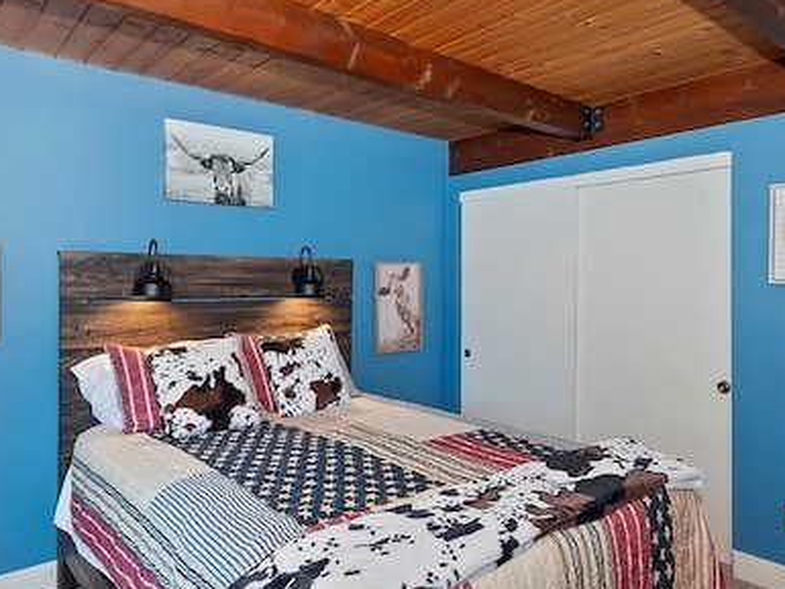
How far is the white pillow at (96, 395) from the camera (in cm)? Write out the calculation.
Opposite edges: (87, 357), (120, 430)
Physical size ~ 36.5 cm
Apparent size = sqrt((120 - 87)**2 + (430 - 357)**2) = 80 px
Focal length ~ 590 px
Distance from the camera = focal length * physical size / apparent size = 590 * 36.5 / 80 = 269.2 cm
